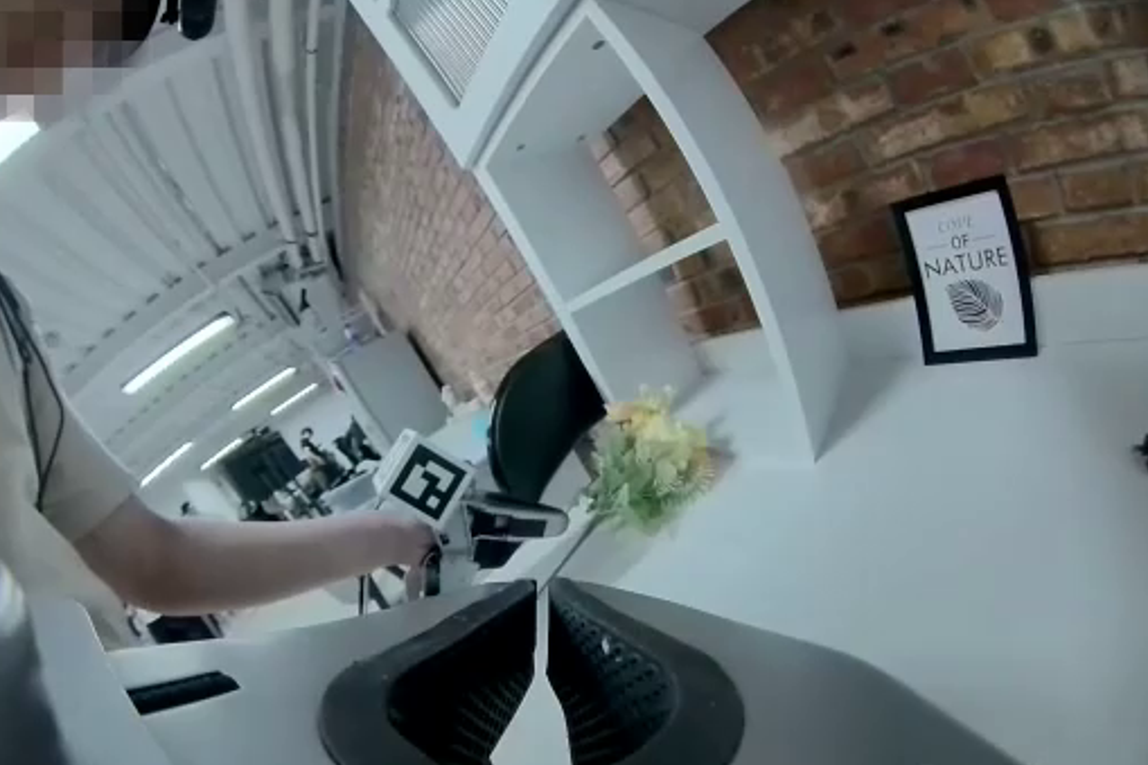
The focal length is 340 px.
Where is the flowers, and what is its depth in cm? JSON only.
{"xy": [652, 456], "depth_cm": 37.2}
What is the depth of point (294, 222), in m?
1.84
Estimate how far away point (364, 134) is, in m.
1.17
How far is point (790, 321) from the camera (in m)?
0.27
